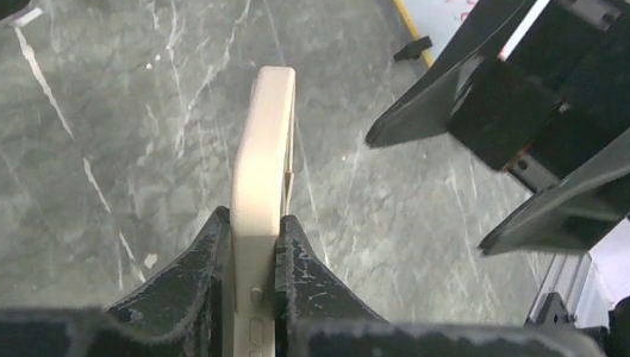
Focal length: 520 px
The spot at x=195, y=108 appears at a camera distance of 13.0 inches.
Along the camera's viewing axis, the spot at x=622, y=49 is 9.3 inches out.
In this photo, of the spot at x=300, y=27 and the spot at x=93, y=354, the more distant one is the spot at x=300, y=27.
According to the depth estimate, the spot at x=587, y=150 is 10.0 inches from the camera.
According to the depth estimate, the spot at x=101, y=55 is 11.4 inches from the camera.
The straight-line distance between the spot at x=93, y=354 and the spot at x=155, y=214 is 10.0 inches.
